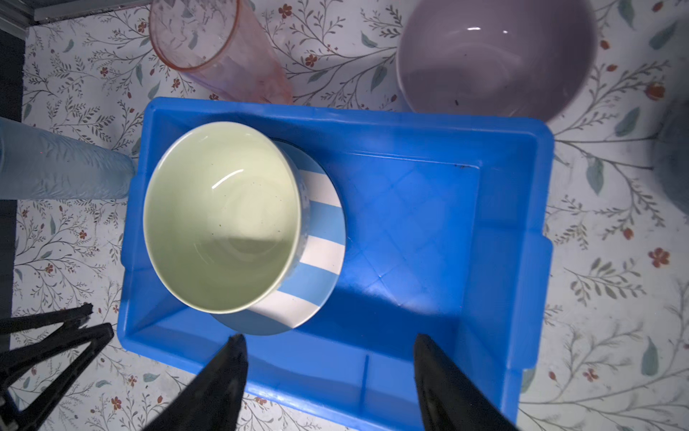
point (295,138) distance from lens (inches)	10
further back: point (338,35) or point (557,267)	point (338,35)
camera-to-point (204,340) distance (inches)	10
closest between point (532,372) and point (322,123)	point (322,123)
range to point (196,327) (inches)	11
